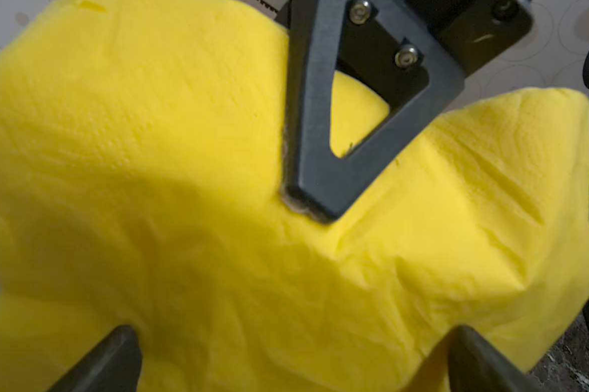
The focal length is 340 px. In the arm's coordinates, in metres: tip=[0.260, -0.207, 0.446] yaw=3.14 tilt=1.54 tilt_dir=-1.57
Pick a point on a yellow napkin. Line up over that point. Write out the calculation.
Yellow napkin: at (289, 317)
Spot straight below the gripper: (294, 341)
Error right in the image ~ 0.002 m
Error up in the image ~ -0.003 m
Image right, in the arm's axes = (cos(yaw), sin(yaw)) = (cos(3.14), sin(3.14)) = (-1.000, 0.002)
Image up, in the arm's axes = (-sin(yaw), cos(yaw)) = (-0.002, -1.000)
Move = error right * image right + error up * image up = 0.002 * (-1.000, 0.002) + (-0.003) * (-0.002, -1.000) = (-0.002, 0.003) m
New position = tip + move = (0.260, -0.207) + (-0.002, 0.003) = (0.258, -0.204) m
Length of the move = sqrt((-0.002)**2 + 0.003**2) = 0.004 m
Lined up before moving (within 0.02 m)? 0.004 < 0.02, so yes
